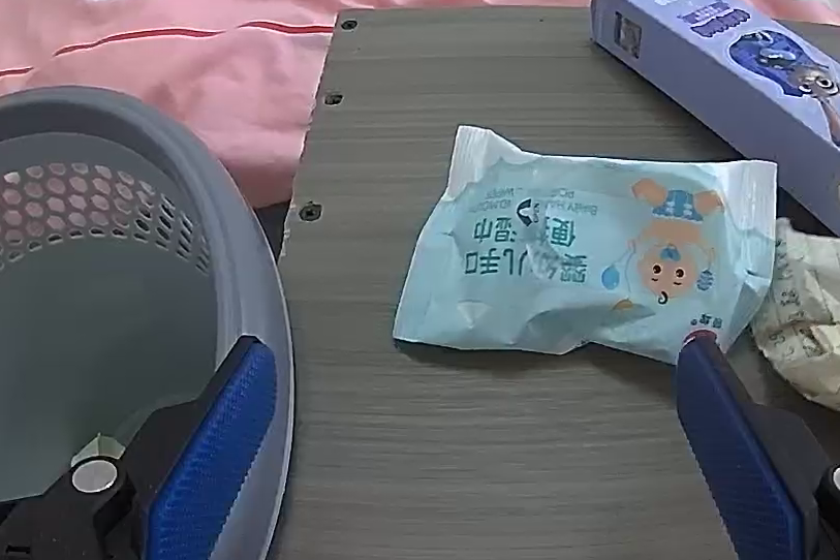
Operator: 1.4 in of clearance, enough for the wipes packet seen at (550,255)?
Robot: No
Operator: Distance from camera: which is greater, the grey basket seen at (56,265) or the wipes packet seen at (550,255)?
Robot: The grey basket
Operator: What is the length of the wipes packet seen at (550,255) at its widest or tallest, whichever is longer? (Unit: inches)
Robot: 4.2 in
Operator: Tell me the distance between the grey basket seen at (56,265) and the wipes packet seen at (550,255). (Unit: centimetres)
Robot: 26.9 cm
